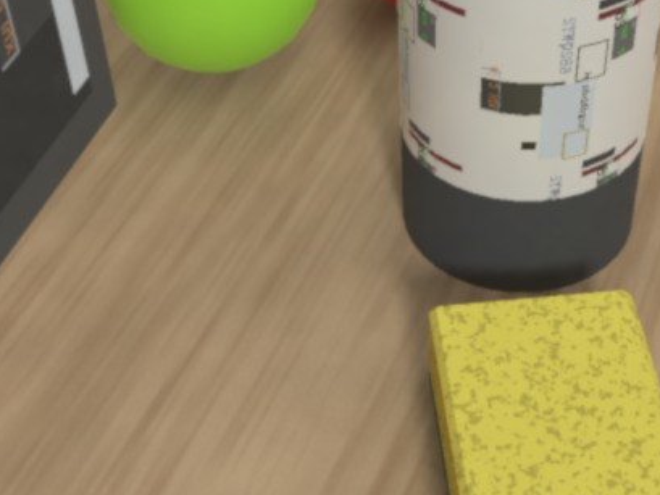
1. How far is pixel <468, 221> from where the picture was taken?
40.4 centimeters
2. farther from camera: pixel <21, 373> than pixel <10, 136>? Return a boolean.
True
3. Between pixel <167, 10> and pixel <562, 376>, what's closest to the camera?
Pixel <562, 376>
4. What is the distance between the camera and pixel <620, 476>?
33.2 centimeters
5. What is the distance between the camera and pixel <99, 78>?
28.5 centimeters
